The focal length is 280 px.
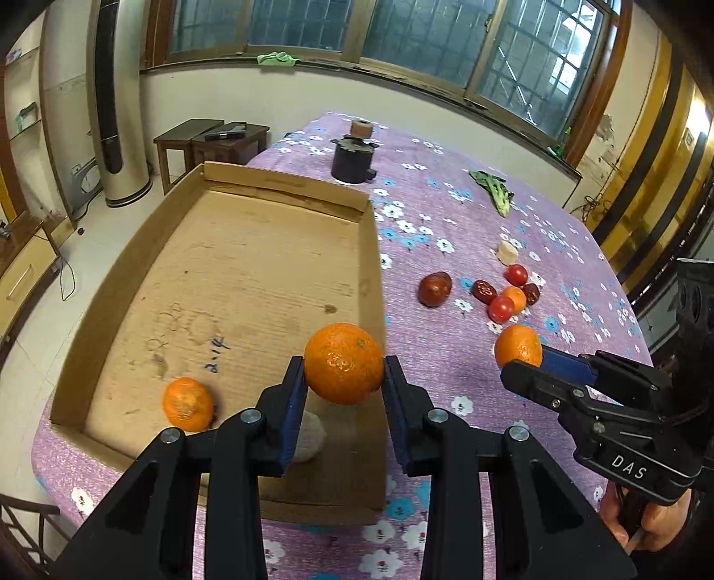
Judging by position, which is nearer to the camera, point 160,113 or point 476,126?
point 476,126

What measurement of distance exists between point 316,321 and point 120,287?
163 millimetres

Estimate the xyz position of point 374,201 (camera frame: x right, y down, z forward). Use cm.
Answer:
(4.1, -12.1, 35.3)

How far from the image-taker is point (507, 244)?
13.26 inches

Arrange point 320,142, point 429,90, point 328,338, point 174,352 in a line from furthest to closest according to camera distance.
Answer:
point 429,90, point 320,142, point 174,352, point 328,338

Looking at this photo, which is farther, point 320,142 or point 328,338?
point 320,142

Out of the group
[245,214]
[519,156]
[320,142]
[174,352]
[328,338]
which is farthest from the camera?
[519,156]

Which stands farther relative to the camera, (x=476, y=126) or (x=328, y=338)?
(x=476, y=126)

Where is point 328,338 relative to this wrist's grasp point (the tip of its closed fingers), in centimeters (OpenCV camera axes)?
(-0.6, -1.6, -2.1)

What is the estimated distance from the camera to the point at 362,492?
0.14m

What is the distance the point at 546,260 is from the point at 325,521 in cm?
50.1

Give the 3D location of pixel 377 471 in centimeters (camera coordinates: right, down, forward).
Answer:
(2.0, 10.3, 13.4)

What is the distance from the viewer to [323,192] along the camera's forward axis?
0.29m

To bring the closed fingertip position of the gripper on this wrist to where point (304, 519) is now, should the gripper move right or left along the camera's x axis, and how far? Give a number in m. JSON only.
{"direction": "left", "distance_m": 0.019}

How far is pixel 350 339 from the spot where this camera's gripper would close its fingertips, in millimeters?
26

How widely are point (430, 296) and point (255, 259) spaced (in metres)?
0.16

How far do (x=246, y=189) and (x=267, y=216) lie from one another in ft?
0.16

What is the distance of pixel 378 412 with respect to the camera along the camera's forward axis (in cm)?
15.8

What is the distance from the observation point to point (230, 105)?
46.85 inches

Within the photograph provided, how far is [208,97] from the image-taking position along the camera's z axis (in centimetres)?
115.2

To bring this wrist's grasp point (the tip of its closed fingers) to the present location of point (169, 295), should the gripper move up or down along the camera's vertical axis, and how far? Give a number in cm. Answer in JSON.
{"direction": "up", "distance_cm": 3.3}

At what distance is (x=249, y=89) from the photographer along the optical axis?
111.4 cm

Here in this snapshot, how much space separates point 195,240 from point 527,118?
1.73 m

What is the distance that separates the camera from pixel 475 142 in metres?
1.12

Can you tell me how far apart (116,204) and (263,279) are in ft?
6.14

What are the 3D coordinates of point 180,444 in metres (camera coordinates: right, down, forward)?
(-0.048, 0.044, 0.061)

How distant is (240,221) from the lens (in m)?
0.27
